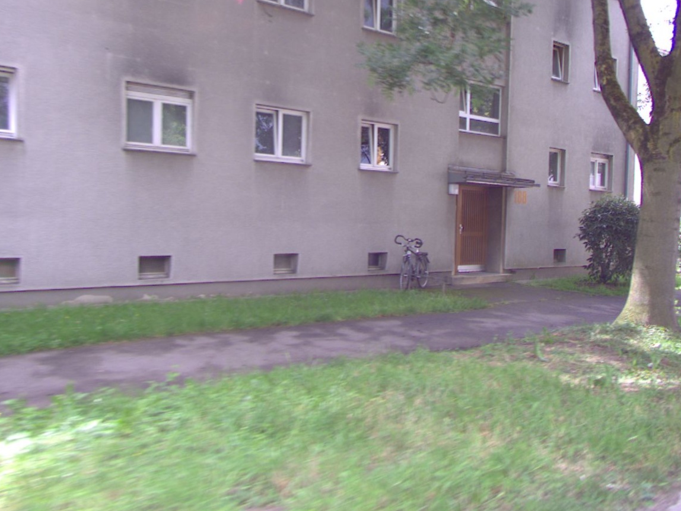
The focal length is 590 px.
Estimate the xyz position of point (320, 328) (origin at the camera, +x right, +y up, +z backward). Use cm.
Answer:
(-26, -92, -780)

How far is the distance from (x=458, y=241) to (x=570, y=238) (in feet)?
12.8

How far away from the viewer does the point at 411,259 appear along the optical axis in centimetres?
1240

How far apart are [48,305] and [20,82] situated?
10.2 ft

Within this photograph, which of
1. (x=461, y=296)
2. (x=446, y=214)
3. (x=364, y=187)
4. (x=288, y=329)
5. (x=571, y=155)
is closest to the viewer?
(x=288, y=329)

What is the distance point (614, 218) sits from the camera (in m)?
13.9

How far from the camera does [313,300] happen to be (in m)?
9.62

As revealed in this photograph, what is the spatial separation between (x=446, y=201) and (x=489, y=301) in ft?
10.9

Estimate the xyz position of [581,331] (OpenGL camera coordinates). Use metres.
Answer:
(2.92, -0.88, -7.21)

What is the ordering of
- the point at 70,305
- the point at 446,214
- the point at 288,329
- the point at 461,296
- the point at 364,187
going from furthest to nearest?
the point at 446,214, the point at 364,187, the point at 461,296, the point at 70,305, the point at 288,329

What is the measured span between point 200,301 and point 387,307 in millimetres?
2880

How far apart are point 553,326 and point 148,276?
6.49 meters

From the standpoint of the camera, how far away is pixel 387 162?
12.6m

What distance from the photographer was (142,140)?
9626 mm

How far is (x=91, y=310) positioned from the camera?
321 inches

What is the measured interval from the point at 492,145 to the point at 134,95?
8.62 m

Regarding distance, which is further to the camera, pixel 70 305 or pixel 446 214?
pixel 446 214

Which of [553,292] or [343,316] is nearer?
[343,316]

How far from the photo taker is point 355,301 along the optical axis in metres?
9.60

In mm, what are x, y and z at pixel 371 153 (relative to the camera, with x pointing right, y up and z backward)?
(653, 2076, -12398)

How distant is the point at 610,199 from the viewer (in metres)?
14.4

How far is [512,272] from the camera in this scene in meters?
14.8

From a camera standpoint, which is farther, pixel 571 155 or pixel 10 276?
pixel 571 155
